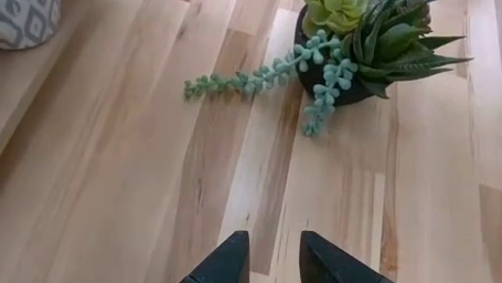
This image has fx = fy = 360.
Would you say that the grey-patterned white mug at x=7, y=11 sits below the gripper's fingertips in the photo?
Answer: No.
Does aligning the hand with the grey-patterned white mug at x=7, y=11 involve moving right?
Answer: No
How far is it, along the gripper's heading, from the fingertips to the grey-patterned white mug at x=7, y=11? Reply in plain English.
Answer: The approach depth from the fingertips to the grey-patterned white mug at x=7, y=11 is about 14.5 centimeters.
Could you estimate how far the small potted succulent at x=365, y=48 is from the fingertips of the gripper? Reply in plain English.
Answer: From the fingertips, the distance to the small potted succulent at x=365, y=48 comes to 21.1 centimeters.
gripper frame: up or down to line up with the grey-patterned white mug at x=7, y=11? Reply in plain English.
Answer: In gripper coordinates, the vertical direction toward the grey-patterned white mug at x=7, y=11 is up.
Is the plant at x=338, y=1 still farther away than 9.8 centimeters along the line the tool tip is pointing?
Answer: Yes
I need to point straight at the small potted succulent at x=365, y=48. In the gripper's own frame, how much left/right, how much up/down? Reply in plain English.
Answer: The in-plane displacement from the gripper axis to the small potted succulent at x=365, y=48 amounts to 7.8 centimeters to the right and 6.1 centimeters up.
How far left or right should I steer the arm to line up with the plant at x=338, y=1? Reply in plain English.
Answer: Laterally, the plant at x=338, y=1 lies away from the gripper tips by 6.3 centimeters to the right.
